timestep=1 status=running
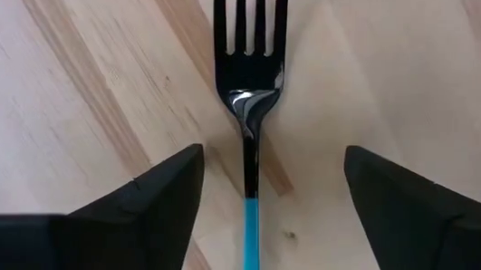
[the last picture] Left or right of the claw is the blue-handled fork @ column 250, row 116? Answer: I'm going with left.
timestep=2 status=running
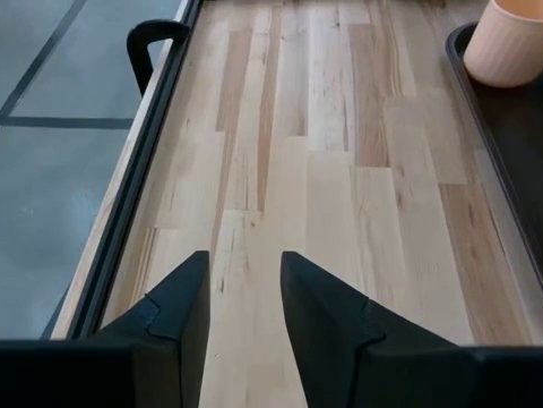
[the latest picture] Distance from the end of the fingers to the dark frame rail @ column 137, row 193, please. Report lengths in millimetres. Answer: The dark frame rail @ column 137, row 193 is 324 mm away.
